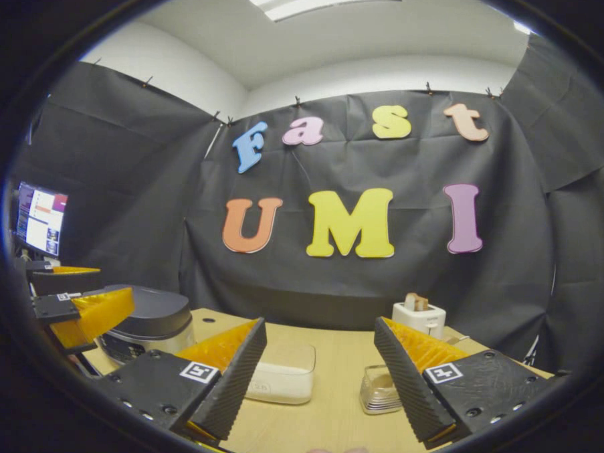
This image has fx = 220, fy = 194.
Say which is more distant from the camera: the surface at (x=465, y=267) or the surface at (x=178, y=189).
The surface at (x=178, y=189) is more distant.
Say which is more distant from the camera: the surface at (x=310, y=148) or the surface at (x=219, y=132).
The surface at (x=219, y=132) is more distant.
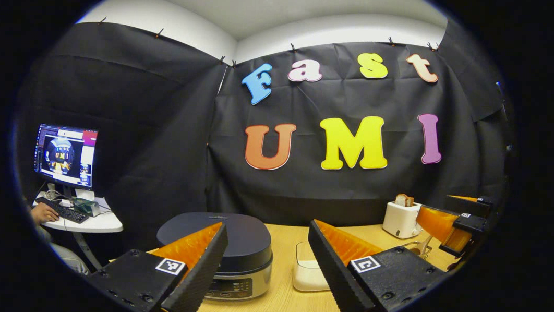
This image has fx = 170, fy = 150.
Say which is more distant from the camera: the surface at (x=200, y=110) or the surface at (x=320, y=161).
The surface at (x=200, y=110) is more distant.
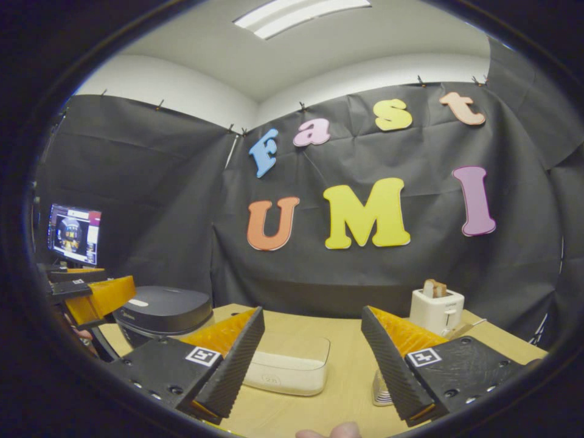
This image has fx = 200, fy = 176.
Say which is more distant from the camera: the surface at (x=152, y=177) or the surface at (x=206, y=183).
The surface at (x=206, y=183) is more distant.
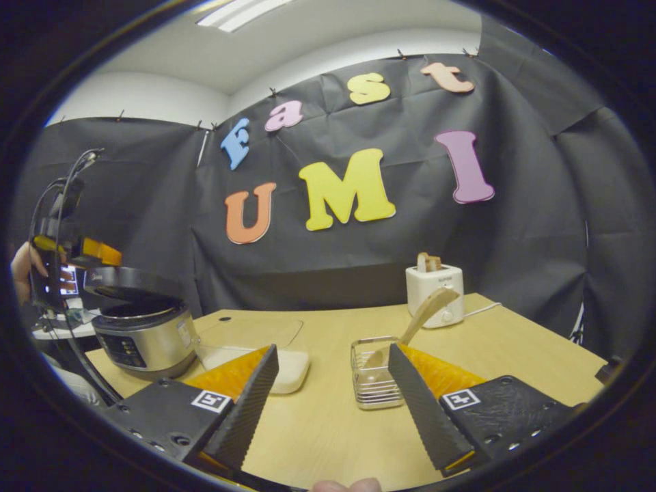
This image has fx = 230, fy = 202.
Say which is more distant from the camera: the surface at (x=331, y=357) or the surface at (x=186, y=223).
The surface at (x=186, y=223) is more distant.
